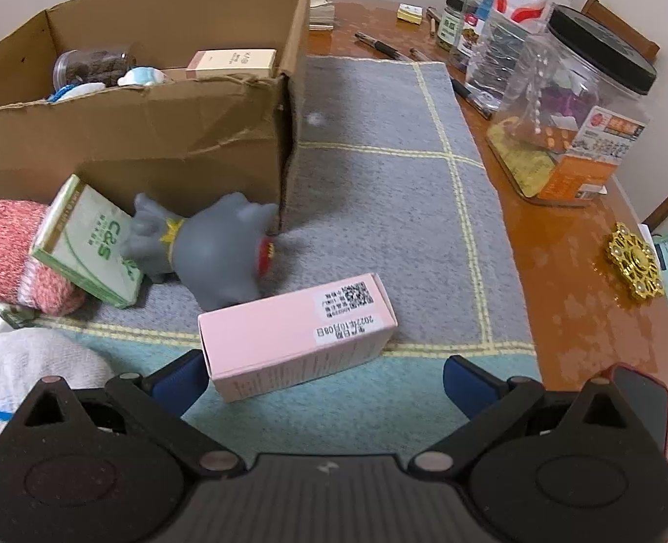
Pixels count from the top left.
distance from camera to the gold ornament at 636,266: 226 millimeters
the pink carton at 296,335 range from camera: 138 millimeters
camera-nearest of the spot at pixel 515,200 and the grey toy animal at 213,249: The grey toy animal at 213,249
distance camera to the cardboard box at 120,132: 134 millimeters
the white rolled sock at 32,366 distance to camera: 108 millimeters
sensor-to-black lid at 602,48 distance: 148 millimeters
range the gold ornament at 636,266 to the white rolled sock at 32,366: 398 millimeters
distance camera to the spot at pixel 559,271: 227 millimeters
